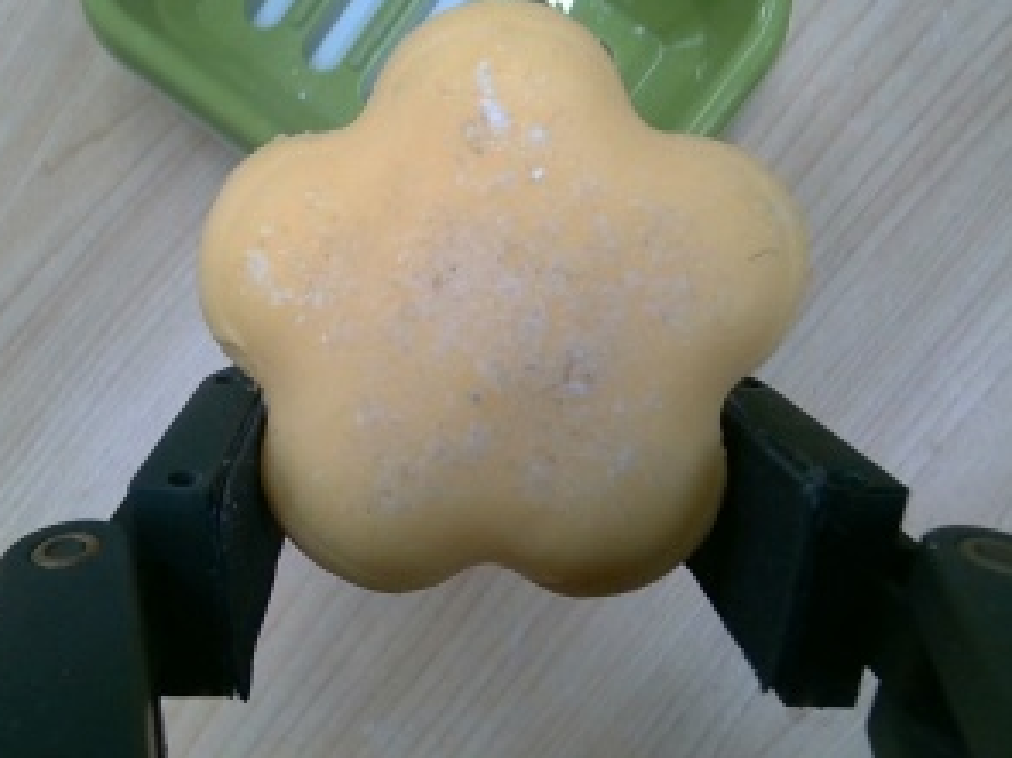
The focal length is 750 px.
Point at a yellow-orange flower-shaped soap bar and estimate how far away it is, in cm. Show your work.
Location: (506, 265)
Edges: (313, 553), (644, 129)
Span in pixels = √((644 - 313)² + (553 - 129)²) = 538 px
Physical span ≈ 5.6 cm
Distance = focal length · physical span / span in pixels = 750 · 5.6 / 538 = 7.8 cm
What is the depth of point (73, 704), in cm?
5.2
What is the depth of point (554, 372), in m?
0.075
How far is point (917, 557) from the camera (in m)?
0.069
